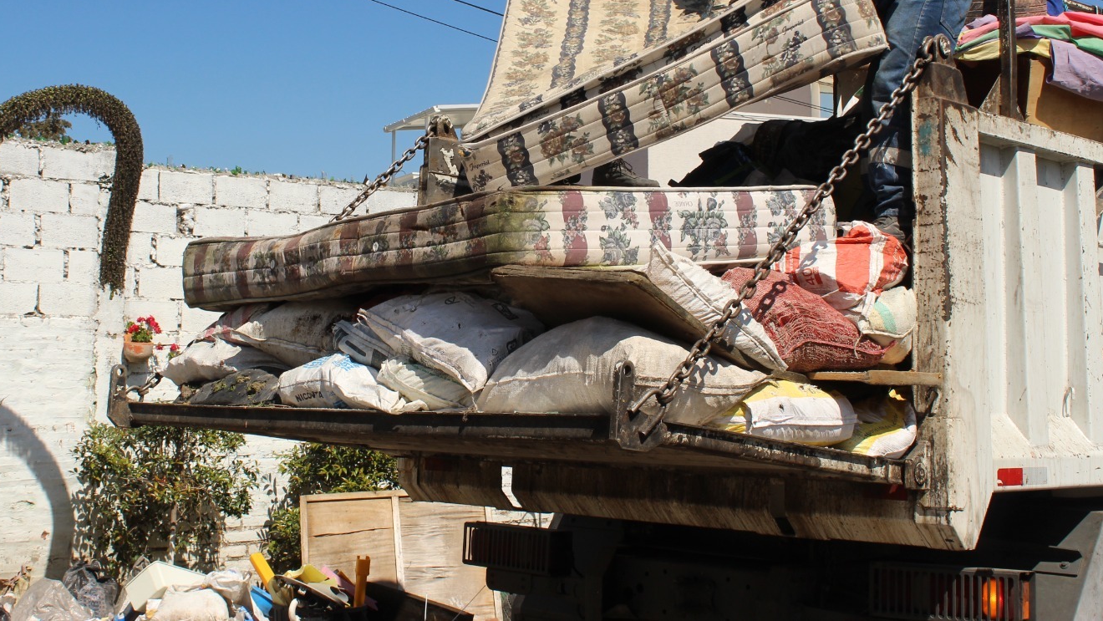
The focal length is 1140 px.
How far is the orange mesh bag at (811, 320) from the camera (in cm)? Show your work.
Endpoints: (730, 269), (860, 369)
Real size ≈ 37.8 cm
Size in pixels = √((860 - 730)² + (369 - 269)²) = 164 px
Distance from the camera = focal length · real size / size in pixels = 1140 · 37.8 / 164 = 262.8 cm
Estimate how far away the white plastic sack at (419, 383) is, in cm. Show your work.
Endpoints: (381, 365), (471, 406)
Real size ≈ 24.5 cm
Size in pixels = √((471 - 381)² + (406 - 365)²) = 99 px
Distance from the camera = focal length · real size / size in pixels = 1140 · 24.5 / 99 = 282.1 cm
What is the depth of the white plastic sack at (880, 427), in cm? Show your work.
Endpoints: (834, 445), (911, 445)
Real size ≈ 18.2 cm
Size in pixels = 911 - 834 = 77 px
Distance from the camera = focal length · real size / size in pixels = 1140 · 18.2 / 77 = 269.5 cm
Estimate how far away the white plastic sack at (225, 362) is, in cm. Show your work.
Endpoints: (163, 373), (273, 356)
Real size ≈ 36.1 cm
Size in pixels = √((273 - 163)² + (373 - 356)²) = 111 px
Distance from the camera = focal length · real size / size in pixels = 1140 · 36.1 / 111 = 370.8 cm
